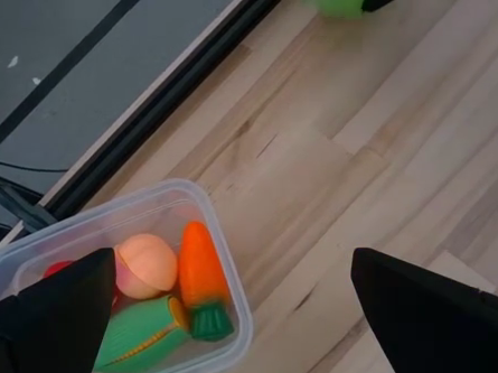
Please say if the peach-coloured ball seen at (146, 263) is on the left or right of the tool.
left
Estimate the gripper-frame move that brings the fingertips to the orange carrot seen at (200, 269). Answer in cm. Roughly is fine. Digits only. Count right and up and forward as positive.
-1, -8, 14
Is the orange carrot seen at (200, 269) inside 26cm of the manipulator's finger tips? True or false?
true
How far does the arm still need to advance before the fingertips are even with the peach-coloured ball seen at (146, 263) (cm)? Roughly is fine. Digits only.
14
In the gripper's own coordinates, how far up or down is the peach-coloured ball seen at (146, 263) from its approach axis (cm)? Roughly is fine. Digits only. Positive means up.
-8
